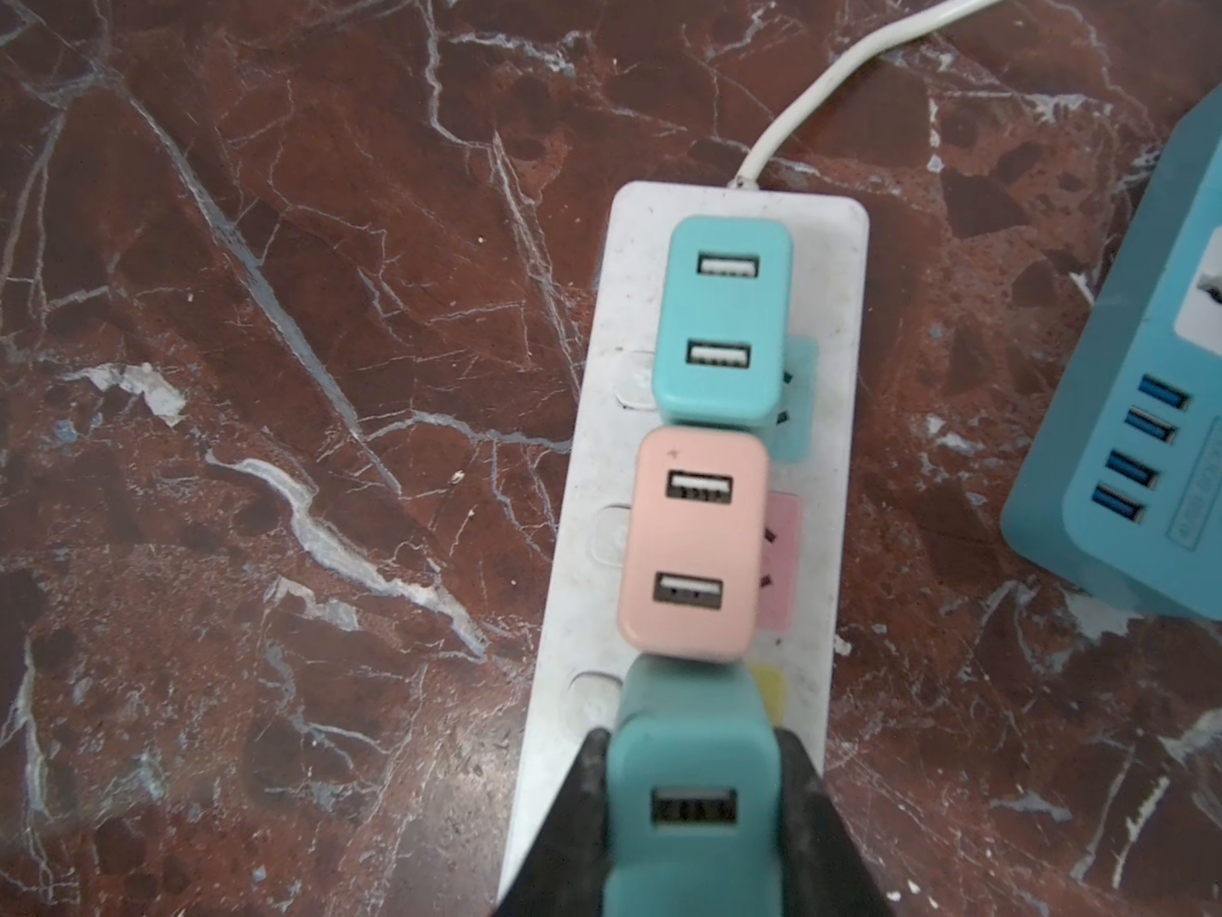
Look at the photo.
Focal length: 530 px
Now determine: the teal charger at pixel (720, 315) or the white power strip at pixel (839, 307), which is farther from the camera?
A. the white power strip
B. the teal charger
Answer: A
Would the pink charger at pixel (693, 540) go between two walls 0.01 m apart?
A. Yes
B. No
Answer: B
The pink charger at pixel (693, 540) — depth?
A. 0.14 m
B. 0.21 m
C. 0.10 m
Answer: C
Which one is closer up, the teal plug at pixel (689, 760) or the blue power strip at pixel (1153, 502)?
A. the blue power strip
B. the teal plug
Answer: B
